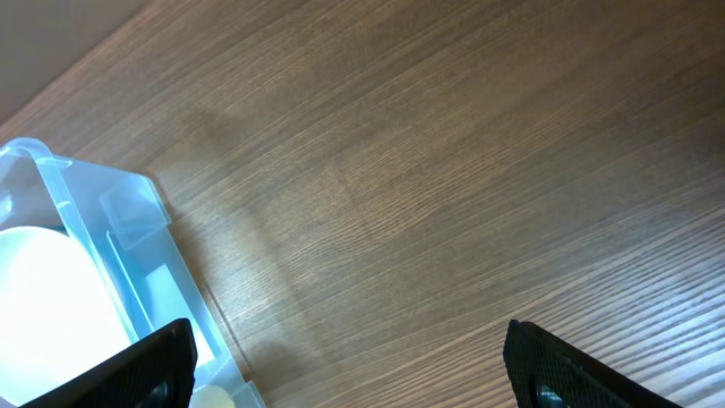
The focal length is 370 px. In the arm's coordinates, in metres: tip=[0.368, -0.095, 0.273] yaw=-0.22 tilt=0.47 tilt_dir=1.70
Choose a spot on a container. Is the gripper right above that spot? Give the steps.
Container: pixel (82, 198)
Where the gripper would land: (407, 240)
Gap right in the picture ≈ -0.277 m
Gap up in the picture ≈ 0.038 m
Picture right, in the arm's axes = (cos(yaw), sin(yaw)) = (cos(-0.22), sin(-0.22)) = (0.976, -0.218)
Picture up, in the arm's axes = (-sin(yaw), cos(yaw)) = (0.218, 0.976)
Move = gap right * picture right + gap up * picture up = -0.277 * (0.976, -0.218) + 0.038 * (0.218, 0.976) = (-0.262, 0.097) m
New position = tip + move = (0.368, -0.095) + (-0.262, 0.097) = (0.106, 0.002) m
Distance to move = sqrt((-0.262)^2 + 0.097^2) = 0.279 m
Lined up (within 0.02 m)? 0.279 >= 0.02, so no
